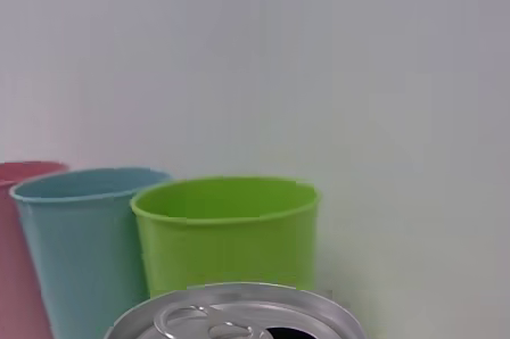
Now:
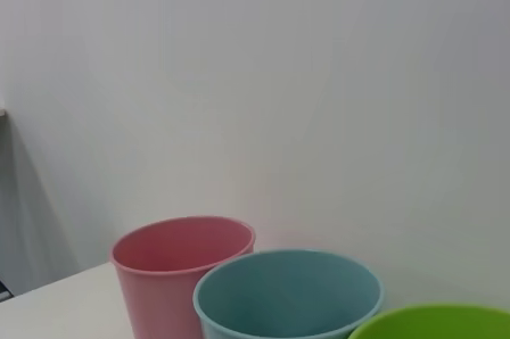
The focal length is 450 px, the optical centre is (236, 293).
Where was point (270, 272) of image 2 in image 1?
[84, 191]
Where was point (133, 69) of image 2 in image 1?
out of view
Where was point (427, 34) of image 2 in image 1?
[187, 0]
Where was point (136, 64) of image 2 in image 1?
out of view
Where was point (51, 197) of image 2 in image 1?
out of view
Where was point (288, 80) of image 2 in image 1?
[89, 45]
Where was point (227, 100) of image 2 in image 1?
[37, 68]
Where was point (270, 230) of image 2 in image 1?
hidden
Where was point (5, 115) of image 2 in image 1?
out of view
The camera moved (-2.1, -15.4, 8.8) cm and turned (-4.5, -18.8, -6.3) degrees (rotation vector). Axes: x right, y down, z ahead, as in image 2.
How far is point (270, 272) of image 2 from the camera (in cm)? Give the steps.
In image 1: (84, 191)
Lens distortion: small
With the camera's turn undone = (84, 191) rotated by (4.5, 18.8, 6.3) degrees = (249, 151)
Shift in y = 151 - 272 = -121 px
Pixels from centre = 151 - 293 = -142 px
Depth = (focal length * move down - pixels from centre * move ahead) / shift = (450 * (-15.4) - (-142) * 8.8) / (-121) = (-6930 - (-1249.6)) / (-121) = -5680.4 / (-121) = 46.9 cm
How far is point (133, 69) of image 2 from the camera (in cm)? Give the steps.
In image 1: out of view, so can't triangulate
Depth by eye ~ 76.9 cm
